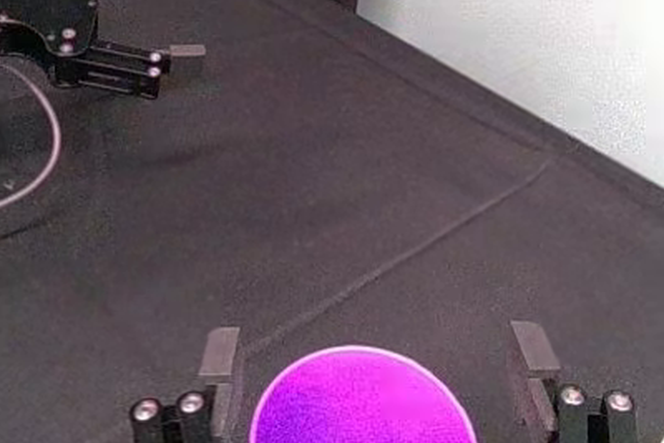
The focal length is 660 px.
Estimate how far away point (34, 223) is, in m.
0.37
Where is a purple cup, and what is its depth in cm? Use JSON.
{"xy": [354, 410], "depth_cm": 21.5}
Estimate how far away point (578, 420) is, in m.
0.15
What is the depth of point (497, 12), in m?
0.83
